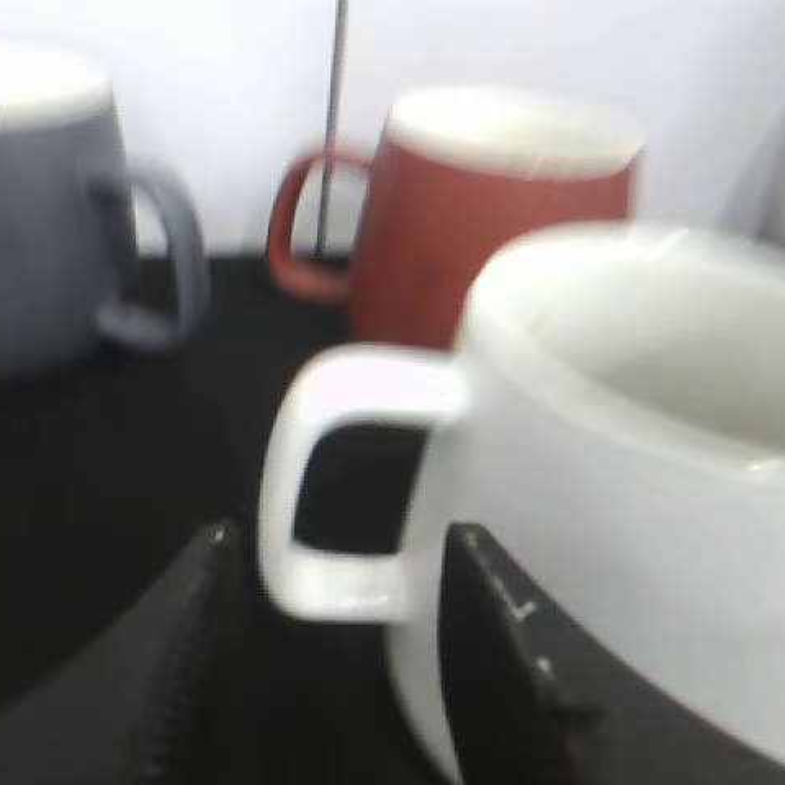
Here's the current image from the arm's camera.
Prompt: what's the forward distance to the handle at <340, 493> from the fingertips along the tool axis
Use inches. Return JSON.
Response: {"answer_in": 3.7}

